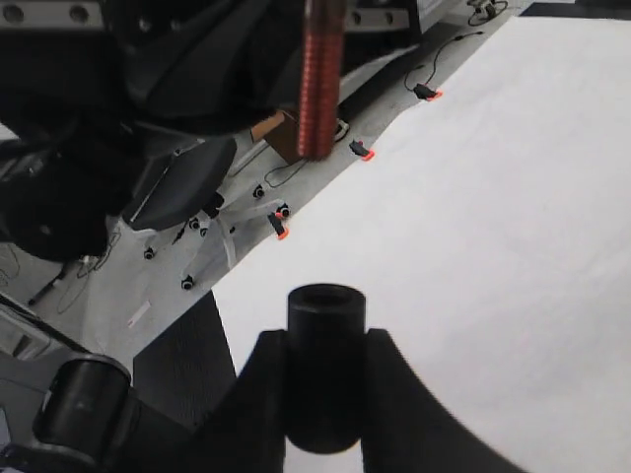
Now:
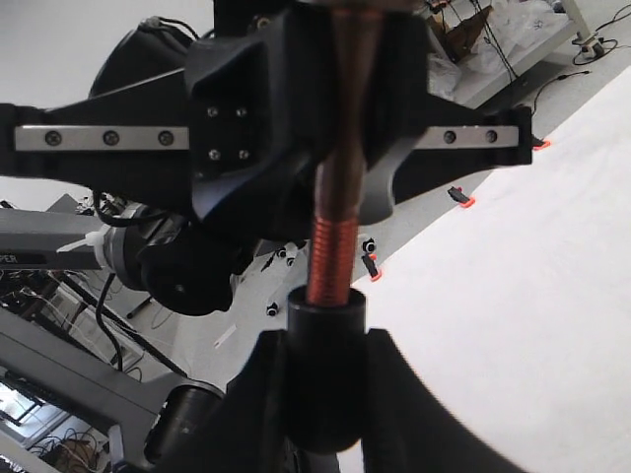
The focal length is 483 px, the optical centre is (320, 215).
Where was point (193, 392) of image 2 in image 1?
[87, 366]
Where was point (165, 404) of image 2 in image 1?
[56, 381]
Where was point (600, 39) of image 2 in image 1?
[491, 1]
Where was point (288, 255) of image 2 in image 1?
[201, 226]
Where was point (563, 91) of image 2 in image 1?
[459, 51]
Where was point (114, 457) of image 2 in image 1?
[0, 441]
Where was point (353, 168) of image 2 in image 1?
moved
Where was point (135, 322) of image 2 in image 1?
[38, 308]
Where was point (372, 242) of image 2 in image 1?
[285, 206]
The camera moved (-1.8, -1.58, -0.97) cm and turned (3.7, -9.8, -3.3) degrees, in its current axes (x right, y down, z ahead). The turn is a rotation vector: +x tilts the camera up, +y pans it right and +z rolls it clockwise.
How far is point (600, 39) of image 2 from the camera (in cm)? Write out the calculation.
Same point in image 1: (491, 1)
Lens distortion: small
Corrected for the turn = (491, 1) rotated by (-3.7, 9.8, 3.3) degrees = (597, 35)
Disparity in y = 35 - 39 = -4 px, too small to triangulate
Estimated depth ≈ 221.6 cm
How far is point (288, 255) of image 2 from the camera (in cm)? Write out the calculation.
Same point in image 1: (201, 226)
Lens distortion: small
Corrected for the turn = (201, 226) rotated by (-3.7, 9.8, 3.3) degrees = (284, 252)
Disparity in x = 284 - 288 = -4 px, too small to triangulate
Estimated depth ≈ 300.7 cm
